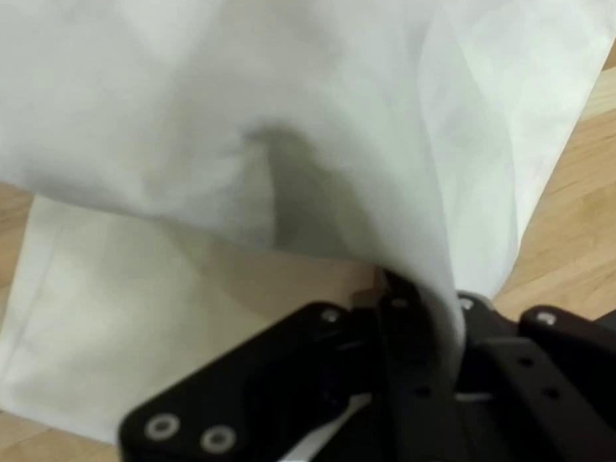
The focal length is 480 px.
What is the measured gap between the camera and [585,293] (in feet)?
1.15

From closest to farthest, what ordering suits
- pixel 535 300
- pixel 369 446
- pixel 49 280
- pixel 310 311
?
pixel 369 446, pixel 310 311, pixel 49 280, pixel 535 300

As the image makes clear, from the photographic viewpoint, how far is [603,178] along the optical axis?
0.31 m

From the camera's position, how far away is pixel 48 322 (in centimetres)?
21.2

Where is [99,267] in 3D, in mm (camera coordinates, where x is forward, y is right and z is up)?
(211, -90, -16)

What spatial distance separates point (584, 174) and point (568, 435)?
0.887 ft

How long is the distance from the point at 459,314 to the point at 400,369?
3.4 cm

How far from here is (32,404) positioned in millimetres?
224

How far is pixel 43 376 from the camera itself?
22.0cm

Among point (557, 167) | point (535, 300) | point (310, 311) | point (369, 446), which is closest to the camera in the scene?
point (369, 446)

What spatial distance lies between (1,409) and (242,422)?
19.0cm

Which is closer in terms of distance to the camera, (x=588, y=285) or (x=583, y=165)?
(x=583, y=165)

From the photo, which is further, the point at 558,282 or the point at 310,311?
the point at 558,282

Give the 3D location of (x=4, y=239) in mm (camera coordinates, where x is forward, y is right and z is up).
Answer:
(192, -118, -3)

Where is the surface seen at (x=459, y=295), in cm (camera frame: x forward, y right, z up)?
(12.8, 4.0, -1.7)

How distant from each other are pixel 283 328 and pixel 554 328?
0.06 m

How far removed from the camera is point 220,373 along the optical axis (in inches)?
3.82

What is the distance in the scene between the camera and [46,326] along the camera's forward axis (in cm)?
21.2

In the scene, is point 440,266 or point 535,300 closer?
point 440,266

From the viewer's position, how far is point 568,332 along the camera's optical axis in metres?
0.11

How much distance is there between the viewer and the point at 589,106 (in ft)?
0.91

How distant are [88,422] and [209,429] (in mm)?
184

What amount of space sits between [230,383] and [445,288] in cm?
6.4
